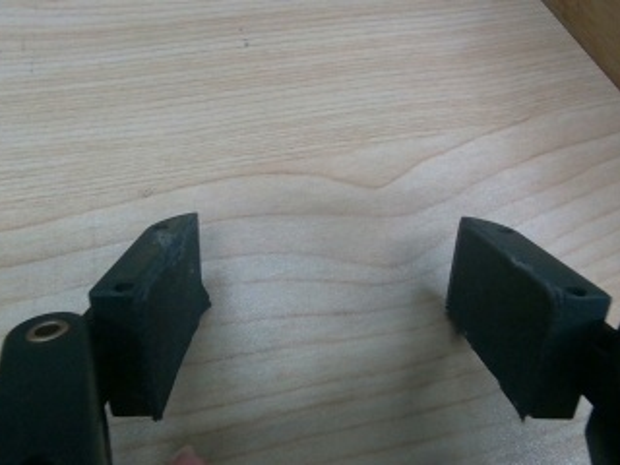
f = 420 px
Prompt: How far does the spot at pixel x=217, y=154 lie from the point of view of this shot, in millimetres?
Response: 127

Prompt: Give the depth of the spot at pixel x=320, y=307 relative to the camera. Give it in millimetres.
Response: 106

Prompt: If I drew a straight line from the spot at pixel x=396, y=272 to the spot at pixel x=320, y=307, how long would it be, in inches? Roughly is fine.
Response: 1

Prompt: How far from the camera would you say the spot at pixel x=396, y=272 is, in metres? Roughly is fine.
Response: 0.11

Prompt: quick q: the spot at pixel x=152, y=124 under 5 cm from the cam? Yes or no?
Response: No.

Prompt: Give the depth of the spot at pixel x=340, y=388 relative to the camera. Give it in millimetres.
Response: 97

